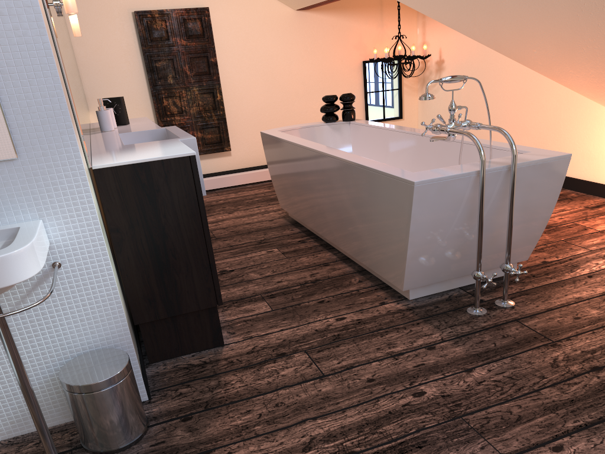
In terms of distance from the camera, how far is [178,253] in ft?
6.72

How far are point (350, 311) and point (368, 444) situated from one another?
2.91ft

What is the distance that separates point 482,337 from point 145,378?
1.36 metres

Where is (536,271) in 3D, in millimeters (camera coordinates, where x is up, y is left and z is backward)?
(-124, -1220, -2734)

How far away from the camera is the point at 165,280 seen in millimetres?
2072

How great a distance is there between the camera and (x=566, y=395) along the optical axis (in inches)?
70.5

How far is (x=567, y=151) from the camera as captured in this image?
4078 millimetres

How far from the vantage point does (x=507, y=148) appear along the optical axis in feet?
8.30

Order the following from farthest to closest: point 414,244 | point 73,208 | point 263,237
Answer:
1. point 263,237
2. point 414,244
3. point 73,208

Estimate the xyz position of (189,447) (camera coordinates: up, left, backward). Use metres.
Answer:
(-0.65, 0.37, -1.71)

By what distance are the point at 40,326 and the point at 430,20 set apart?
4.94 m

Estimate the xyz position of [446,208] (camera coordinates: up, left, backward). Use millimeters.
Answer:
(163, -603, -2186)

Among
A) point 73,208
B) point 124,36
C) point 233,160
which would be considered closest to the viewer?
point 73,208

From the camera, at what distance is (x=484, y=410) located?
5.77ft

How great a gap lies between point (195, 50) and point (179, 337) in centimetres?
342

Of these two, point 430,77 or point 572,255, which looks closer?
point 572,255

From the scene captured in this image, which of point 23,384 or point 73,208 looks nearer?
point 23,384

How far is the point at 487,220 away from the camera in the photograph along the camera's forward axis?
232 centimetres

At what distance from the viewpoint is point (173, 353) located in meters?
2.22

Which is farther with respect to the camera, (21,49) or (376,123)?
(376,123)

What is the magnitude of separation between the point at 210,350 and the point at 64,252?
823 millimetres

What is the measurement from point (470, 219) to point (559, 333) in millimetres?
590

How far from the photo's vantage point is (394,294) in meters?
2.62
